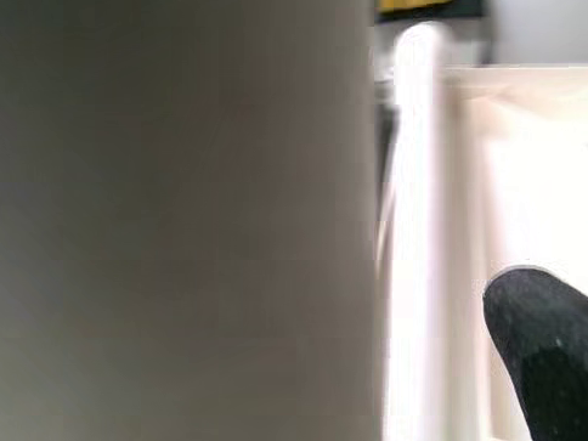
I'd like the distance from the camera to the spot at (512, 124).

Estimated at 38.0 centimetres.

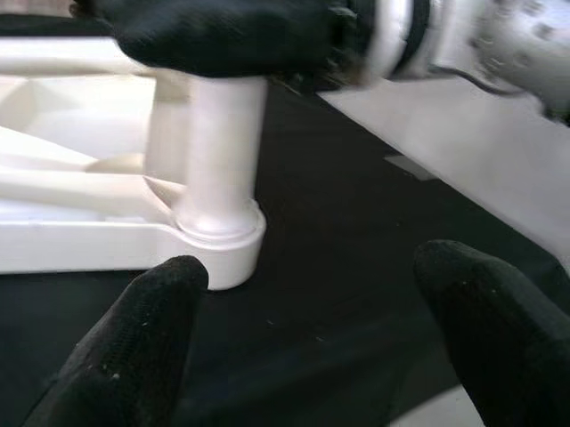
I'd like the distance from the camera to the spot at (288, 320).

Estimated at 22.3 centimetres.

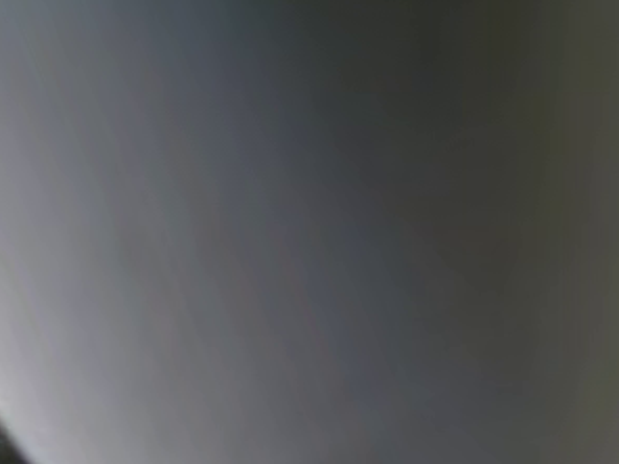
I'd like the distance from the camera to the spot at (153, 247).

Estimated at 4.8 centimetres.

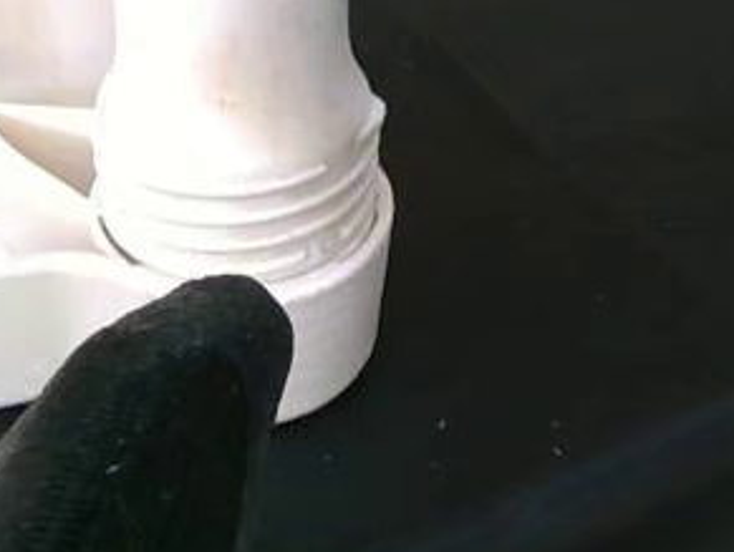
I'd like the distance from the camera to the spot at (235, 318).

Estimated at 9.4 centimetres.

